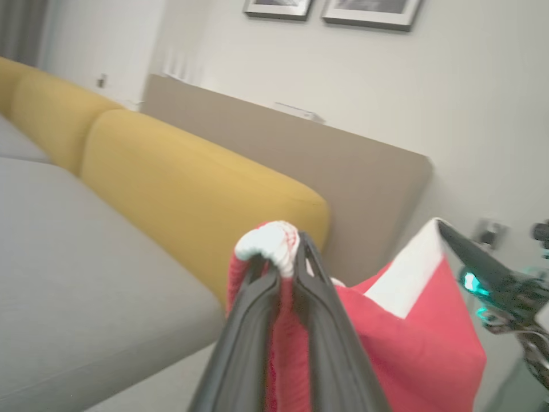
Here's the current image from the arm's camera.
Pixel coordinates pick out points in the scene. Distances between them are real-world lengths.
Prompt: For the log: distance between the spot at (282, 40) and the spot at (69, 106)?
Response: 111.8 cm

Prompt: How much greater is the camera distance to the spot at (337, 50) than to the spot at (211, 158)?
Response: 32.5 cm

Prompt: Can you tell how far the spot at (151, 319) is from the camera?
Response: 56.2 cm

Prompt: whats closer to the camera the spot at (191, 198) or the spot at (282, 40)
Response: The spot at (191, 198)

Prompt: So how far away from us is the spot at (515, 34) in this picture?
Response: 88.0 cm

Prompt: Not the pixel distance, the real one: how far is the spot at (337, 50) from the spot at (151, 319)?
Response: 125.5 cm

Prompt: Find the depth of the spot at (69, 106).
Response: 143.8 cm

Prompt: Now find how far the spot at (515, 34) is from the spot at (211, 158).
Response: 108.1 cm

